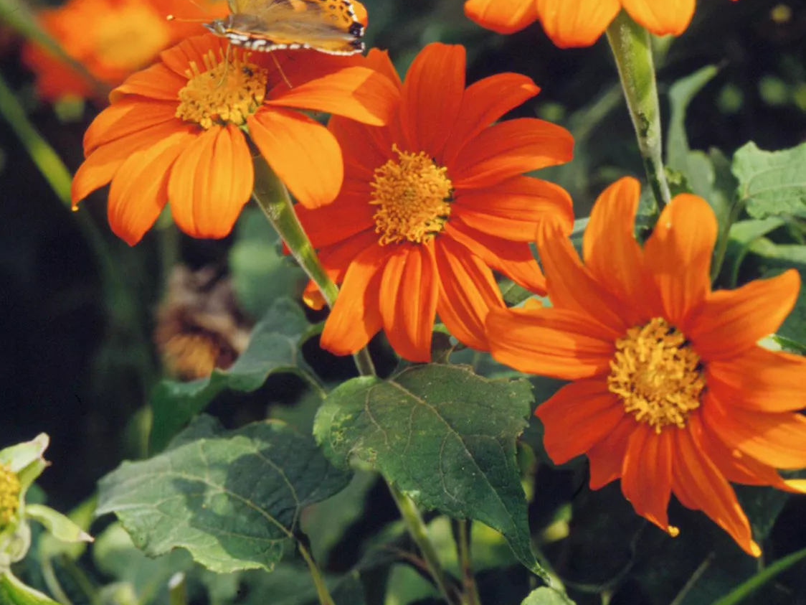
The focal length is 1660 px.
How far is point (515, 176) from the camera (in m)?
0.319
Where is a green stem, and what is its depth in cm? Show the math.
Pixel: (641, 97)
Opposite edges: (621, 11), (662, 207)
Apparent size = sqrt((662 - 621)^2 + (207 - 11)^2) = 200 px
Physical size ≈ 3.8 cm
Depth = focal length * physical size / apparent size = 1660 * 3.8 / 200 = 31.5 cm
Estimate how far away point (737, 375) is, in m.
0.287
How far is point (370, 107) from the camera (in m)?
0.312
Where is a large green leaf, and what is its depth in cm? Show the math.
Pixel: (222, 494)
Opposite edges: (99, 514), (349, 474)
Apparent size = sqrt((349 - 99)^2 + (514 - 474)^2) = 253 px
Physical size ≈ 5.2 cm
Depth = focal length * physical size / apparent size = 1660 * 5.2 / 253 = 34.1 cm
